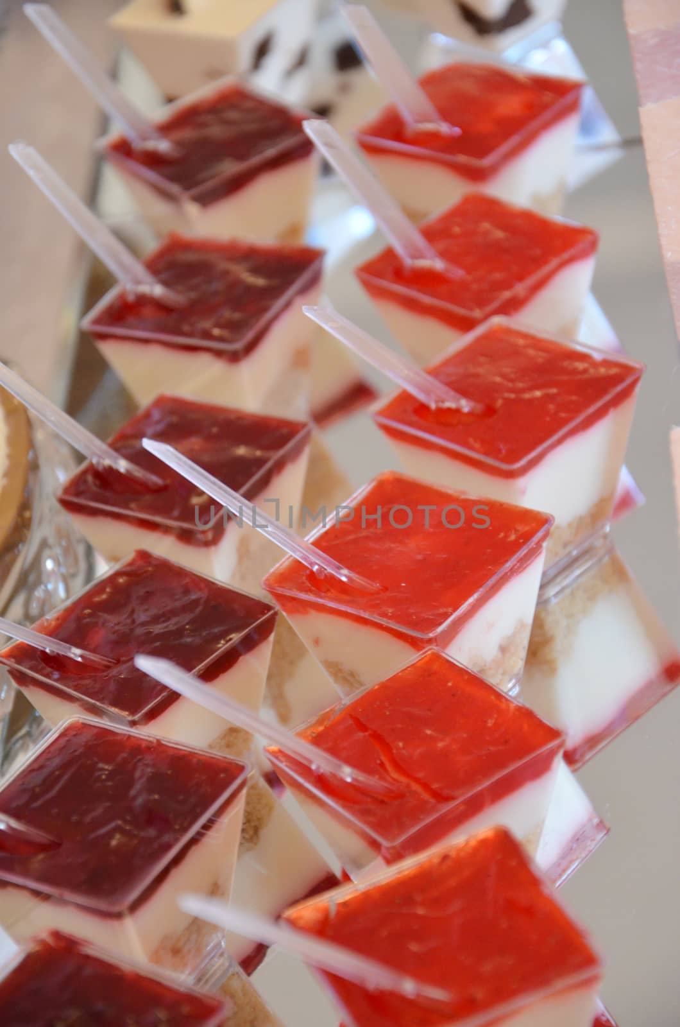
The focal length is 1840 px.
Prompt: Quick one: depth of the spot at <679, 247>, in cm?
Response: Depth: 59.4 cm.

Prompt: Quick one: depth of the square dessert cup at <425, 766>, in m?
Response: About 0.466 m.

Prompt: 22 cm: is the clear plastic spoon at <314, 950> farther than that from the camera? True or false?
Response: true

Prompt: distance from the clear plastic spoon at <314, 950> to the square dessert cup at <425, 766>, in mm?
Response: About 68 mm.

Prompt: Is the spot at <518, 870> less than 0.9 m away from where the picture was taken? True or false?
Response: true

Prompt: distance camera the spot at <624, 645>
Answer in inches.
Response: 22.6 in, roughly.

